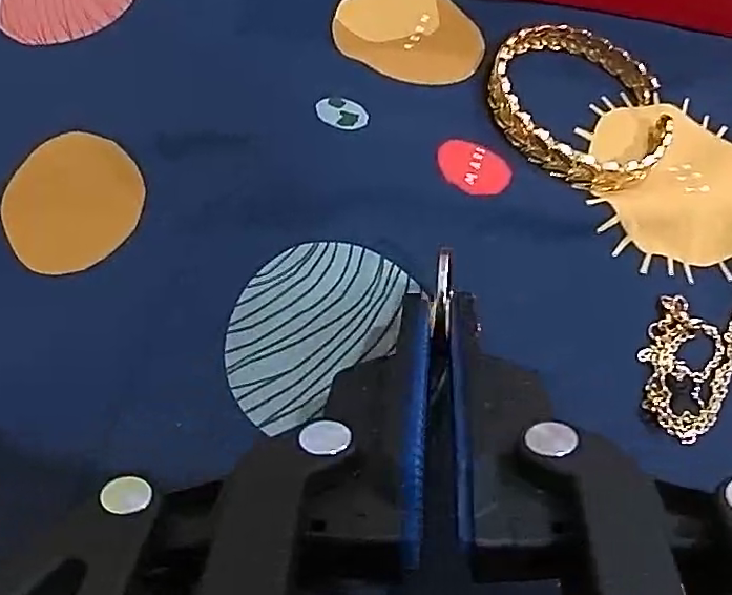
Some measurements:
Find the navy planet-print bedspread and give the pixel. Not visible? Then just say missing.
(82, 198)
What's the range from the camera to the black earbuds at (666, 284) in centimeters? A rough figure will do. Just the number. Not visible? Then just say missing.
missing
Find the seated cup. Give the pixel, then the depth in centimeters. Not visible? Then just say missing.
missing
